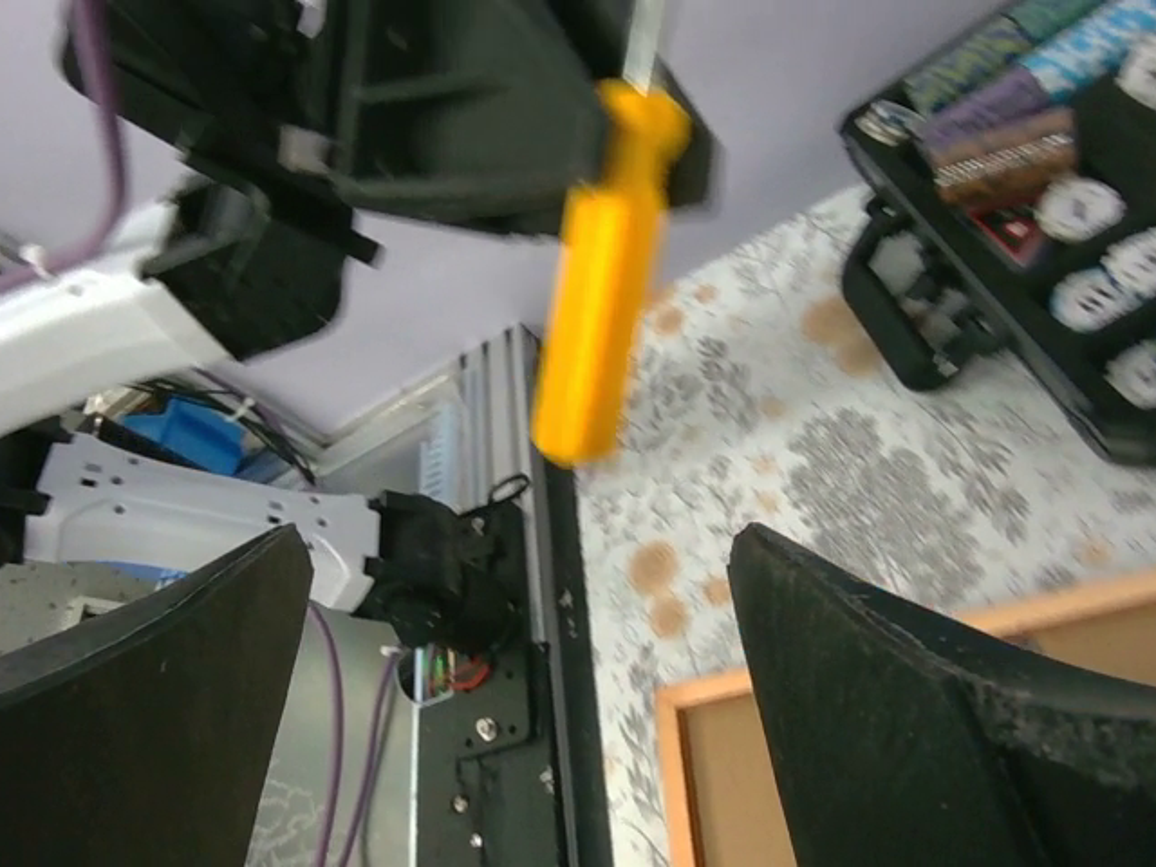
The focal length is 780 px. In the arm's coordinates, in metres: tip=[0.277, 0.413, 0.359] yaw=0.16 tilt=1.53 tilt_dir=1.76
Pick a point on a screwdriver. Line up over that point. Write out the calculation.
Screwdriver: at (613, 208)
Where the gripper would land: (954, 832)
Offset right in the image ~ 0.040 m (as if seen from straight overhead; perspective puts the point's pixel left of the landing spot)
Offset up in the image ~ 0.041 m
Image right, in the arm's axes = (cos(yaw), sin(yaw)) = (cos(0.16), sin(0.16)) = (0.987, 0.159)
Image up, in the arm's axes = (-sin(yaw), cos(yaw)) = (-0.159, 0.987)
Move = offset right * image right + offset up * image up = 0.040 * (0.987, 0.159) + 0.041 * (-0.159, 0.987) = (0.033, 0.047) m
Goal = tip + move = (0.277, 0.413) + (0.033, 0.047) = (0.310, 0.460) m
Distance to move = sqrt(0.033**2 + 0.047**2) = 0.057 m
Lined up to begin with (within 0.02 m)? 0.057 >= 0.02, so no
